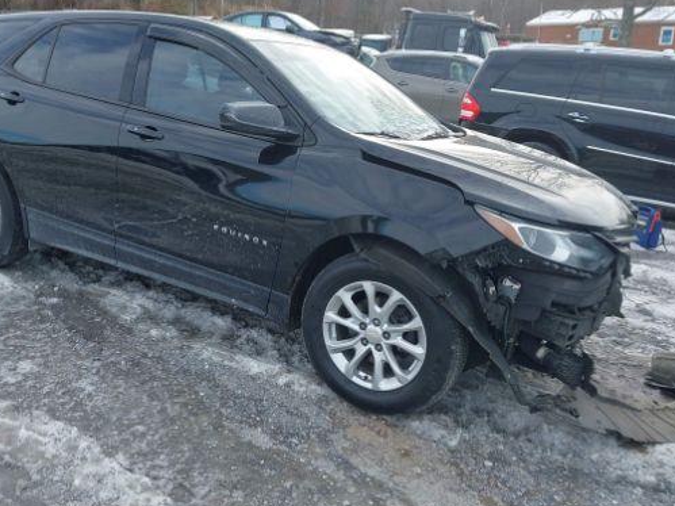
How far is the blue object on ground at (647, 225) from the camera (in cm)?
571.5
